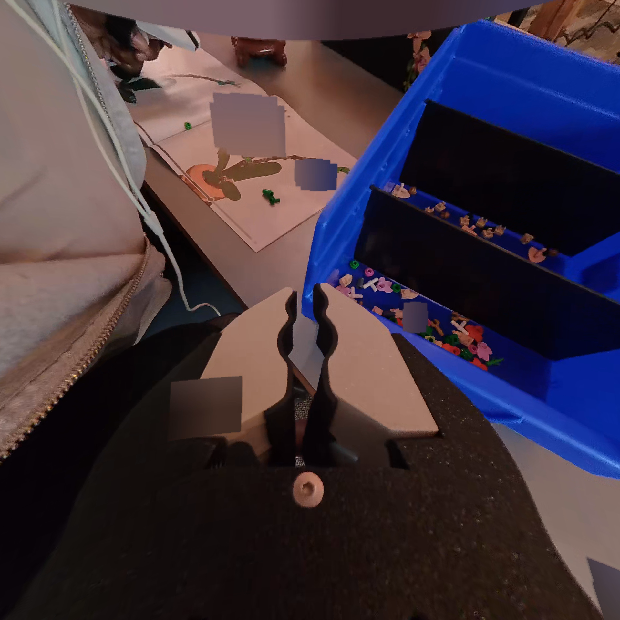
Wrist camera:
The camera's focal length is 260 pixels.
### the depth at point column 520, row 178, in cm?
I'd say 22.6 cm.

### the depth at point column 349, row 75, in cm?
I'd say 39.6 cm.

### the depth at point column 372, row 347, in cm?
I'd say 8.7 cm.

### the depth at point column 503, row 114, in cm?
I'd say 26.0 cm.

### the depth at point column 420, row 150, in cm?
I'd say 24.5 cm.

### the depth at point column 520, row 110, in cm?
I'd say 25.2 cm.

